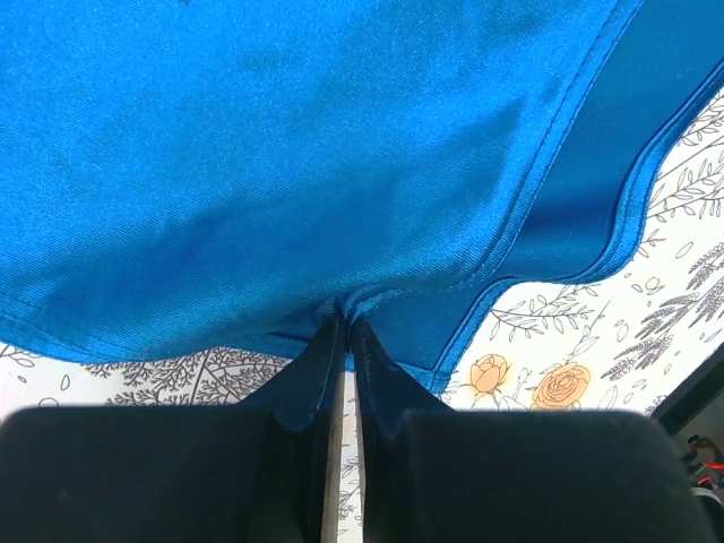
Between the surface at 181,348 and the surface at 531,20, the more distant from the lens is the surface at 181,348.
The actual distance between the surface at 531,20 and the surface at 32,199 is close to 5.7 in.
The extra depth of the surface at 632,221 over the surface at 384,44 is 1.4 in.
The surface at 384,44 and the surface at 332,311 are 3.3 in apart.
Between the surface at 332,311 and the surface at 32,199, the one lying at greater depth is the surface at 332,311.
The surface at 365,290 has a depth from the camera of 6.0 in.
Between the surface at 365,290 and the surface at 632,221, the distance is 3.8 in.
